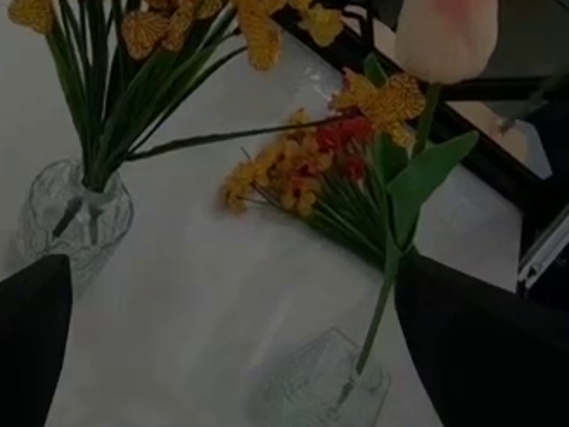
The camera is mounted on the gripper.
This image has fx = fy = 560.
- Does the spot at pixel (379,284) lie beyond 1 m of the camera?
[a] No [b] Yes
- [a]
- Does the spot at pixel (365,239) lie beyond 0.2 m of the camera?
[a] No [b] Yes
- [b]
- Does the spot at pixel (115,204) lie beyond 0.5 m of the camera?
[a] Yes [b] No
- [b]
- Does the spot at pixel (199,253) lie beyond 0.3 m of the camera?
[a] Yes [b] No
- [a]
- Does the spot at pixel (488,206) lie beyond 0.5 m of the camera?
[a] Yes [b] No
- [a]
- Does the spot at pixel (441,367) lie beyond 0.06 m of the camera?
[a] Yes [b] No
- [a]
